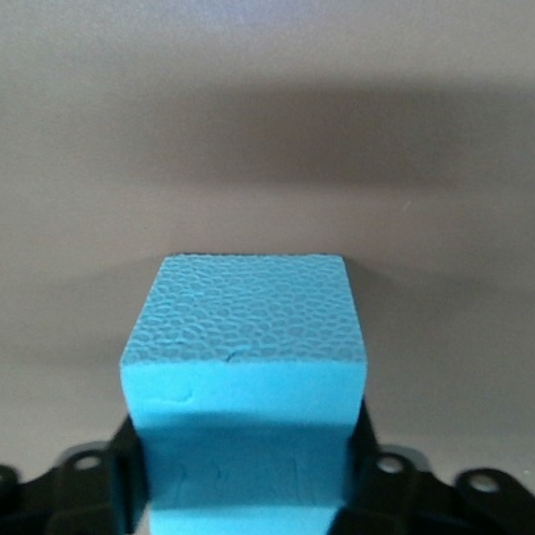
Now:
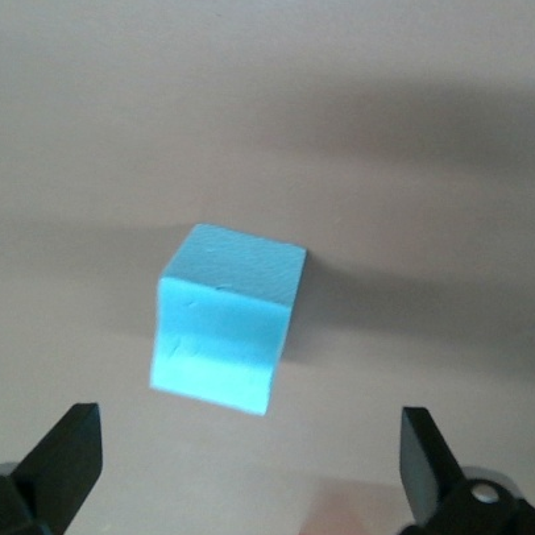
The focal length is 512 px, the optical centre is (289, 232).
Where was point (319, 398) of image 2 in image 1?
hidden
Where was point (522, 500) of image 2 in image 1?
on the gripper
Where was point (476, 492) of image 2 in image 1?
on the gripper
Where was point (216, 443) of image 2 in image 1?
out of view
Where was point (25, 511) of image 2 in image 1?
on the gripper
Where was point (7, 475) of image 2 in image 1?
on the gripper
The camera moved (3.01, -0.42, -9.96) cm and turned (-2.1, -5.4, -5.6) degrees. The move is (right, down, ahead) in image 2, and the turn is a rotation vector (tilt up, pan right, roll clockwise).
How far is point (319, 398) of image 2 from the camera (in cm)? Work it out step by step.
Match in image 1: hidden, so can't triangulate
Depth by eye ≈ 31.2 cm
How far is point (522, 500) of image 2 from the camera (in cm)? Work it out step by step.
Match in image 1: it moves with the camera, so can't triangulate
Depth by eye ≈ 10.4 cm
